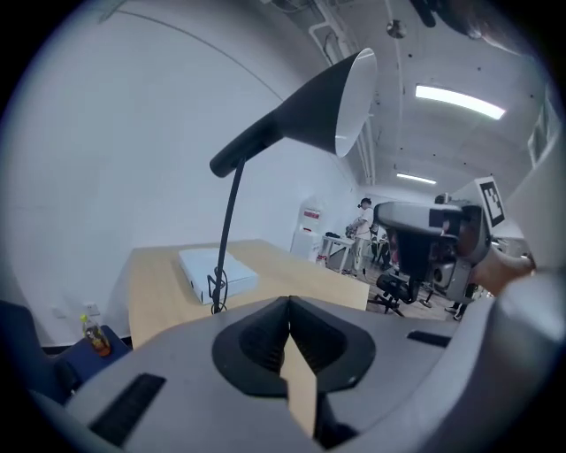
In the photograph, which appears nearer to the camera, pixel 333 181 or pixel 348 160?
pixel 333 181

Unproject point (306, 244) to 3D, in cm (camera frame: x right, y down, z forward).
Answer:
(26.4, 21.7, 170.2)

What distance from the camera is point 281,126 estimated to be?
0.509 ft

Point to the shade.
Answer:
(323, 102)

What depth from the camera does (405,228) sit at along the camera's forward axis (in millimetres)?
118

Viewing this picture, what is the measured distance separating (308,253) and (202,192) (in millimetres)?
1365

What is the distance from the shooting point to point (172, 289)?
0.37 meters

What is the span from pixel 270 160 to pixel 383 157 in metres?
4.91

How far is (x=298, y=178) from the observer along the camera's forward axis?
60.82 inches

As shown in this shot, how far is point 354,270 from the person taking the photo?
2582 millimetres

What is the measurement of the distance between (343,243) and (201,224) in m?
2.18

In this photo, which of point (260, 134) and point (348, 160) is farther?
point (348, 160)

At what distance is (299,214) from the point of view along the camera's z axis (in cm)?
178.1

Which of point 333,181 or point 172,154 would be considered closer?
point 172,154

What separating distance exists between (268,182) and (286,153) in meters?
0.39

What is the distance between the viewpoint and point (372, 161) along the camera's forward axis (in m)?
2.71

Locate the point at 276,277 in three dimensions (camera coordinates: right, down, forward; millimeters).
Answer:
(-50, 257, 664)

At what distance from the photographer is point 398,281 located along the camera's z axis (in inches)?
50.99
